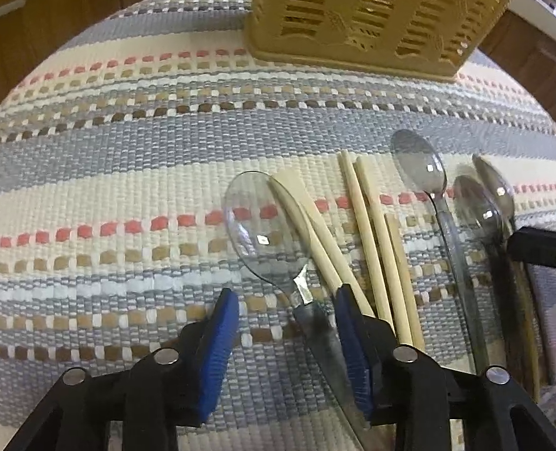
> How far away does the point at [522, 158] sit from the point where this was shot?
21.4 cm
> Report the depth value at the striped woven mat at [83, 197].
13.8 cm
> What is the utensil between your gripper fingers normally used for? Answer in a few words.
Eating or stirring food
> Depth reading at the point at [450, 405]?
6.0 cm
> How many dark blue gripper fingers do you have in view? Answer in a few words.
Two fingers
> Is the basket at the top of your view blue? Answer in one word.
No
